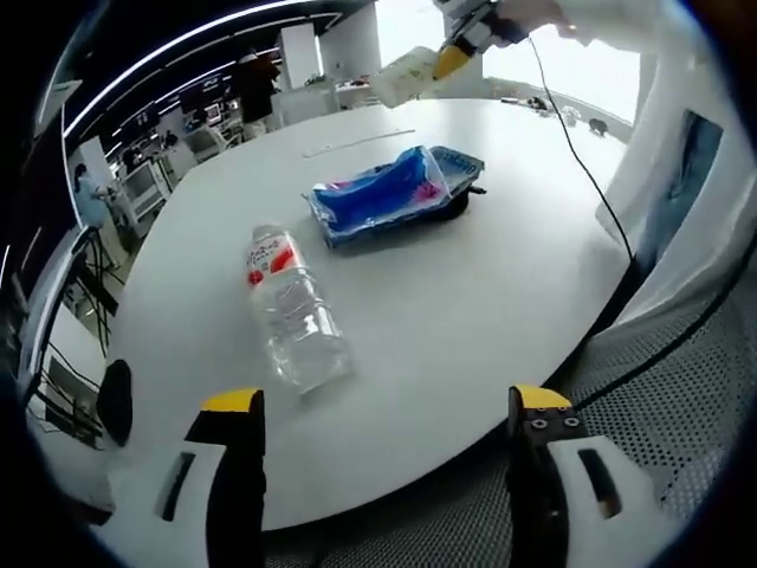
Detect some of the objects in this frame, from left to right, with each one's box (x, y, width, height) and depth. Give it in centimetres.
1. clear plastic bottle: [247, 225, 103, 169], 14.3 cm
2. blue snack bag: [306, 147, 146, 99], 25.6 cm

